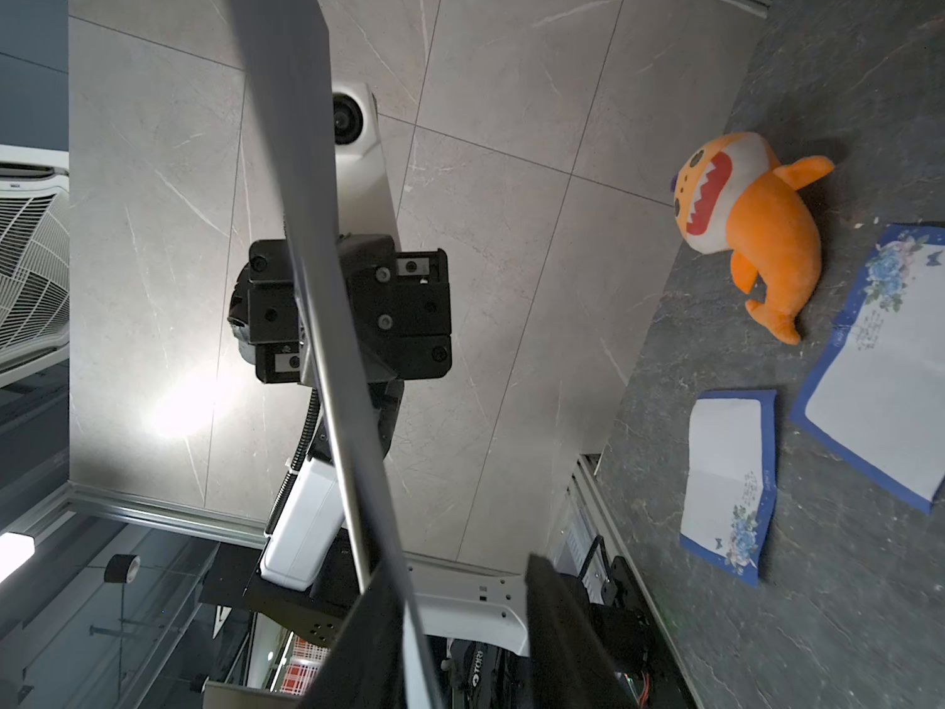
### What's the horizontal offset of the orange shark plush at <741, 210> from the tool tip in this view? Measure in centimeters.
right by 26.4cm

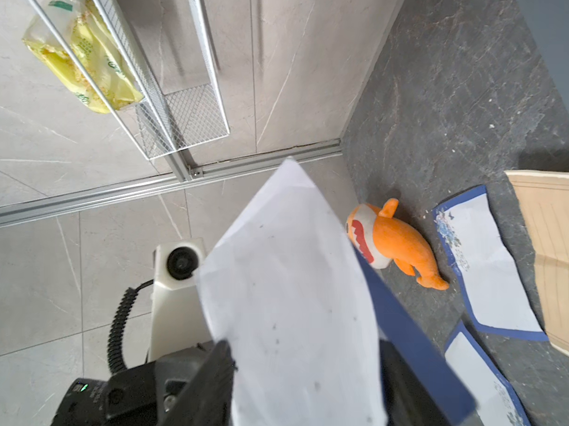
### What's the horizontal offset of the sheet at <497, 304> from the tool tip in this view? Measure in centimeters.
right by 23.6cm

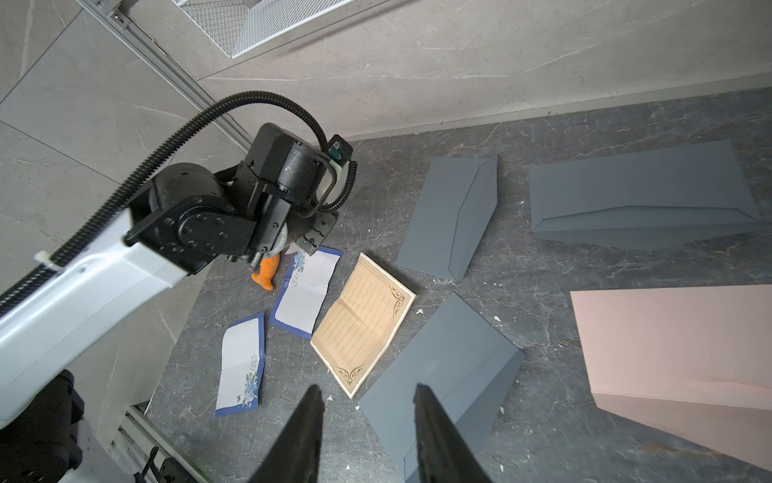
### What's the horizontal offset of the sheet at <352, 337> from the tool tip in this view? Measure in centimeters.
left by 3.7cm

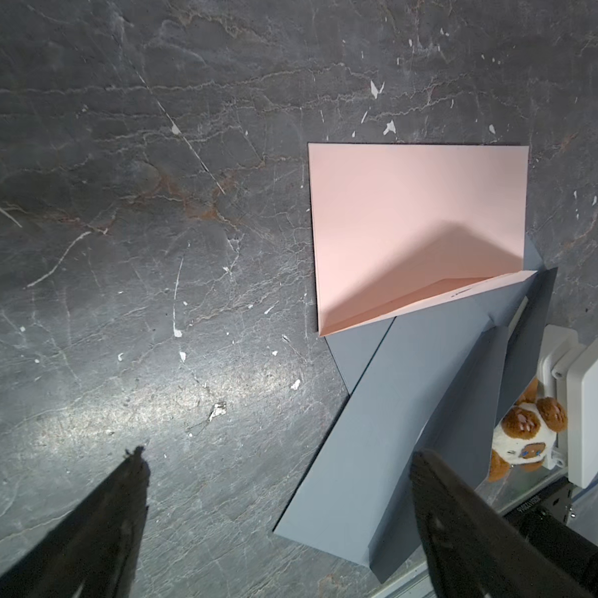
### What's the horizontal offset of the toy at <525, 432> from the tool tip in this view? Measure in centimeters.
right by 21.6cm

